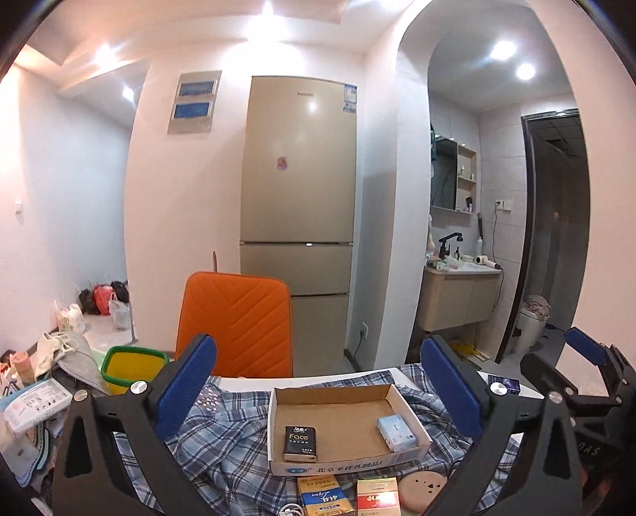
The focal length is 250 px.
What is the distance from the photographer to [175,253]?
1434 mm

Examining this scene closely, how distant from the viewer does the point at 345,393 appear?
16.87 inches

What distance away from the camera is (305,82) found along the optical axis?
0.923m

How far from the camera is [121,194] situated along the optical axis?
249.0 centimetres

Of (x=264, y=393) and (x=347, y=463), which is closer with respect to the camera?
(x=347, y=463)

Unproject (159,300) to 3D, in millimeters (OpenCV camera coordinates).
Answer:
(-1126, 253, 1471)

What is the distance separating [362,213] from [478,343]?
64.26 inches

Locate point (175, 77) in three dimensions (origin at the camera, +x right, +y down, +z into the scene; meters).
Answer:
(-1.018, -1.352, 1.140)

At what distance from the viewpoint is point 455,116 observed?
165.1cm

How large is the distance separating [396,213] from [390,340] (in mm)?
756

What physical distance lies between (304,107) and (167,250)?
4.028ft

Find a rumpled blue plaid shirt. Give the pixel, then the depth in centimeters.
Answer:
[223, 445], 28.2 centimeters

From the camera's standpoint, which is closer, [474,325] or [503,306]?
[503,306]

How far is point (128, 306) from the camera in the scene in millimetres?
1839

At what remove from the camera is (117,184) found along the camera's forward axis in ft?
7.749

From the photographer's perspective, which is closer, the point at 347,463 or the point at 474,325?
the point at 347,463

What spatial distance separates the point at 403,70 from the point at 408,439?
168.8 centimetres

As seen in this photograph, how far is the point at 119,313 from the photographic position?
174.0 cm

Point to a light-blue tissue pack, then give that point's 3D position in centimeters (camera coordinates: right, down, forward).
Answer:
(396, 433), at (13.0, 27.3, 31.1)
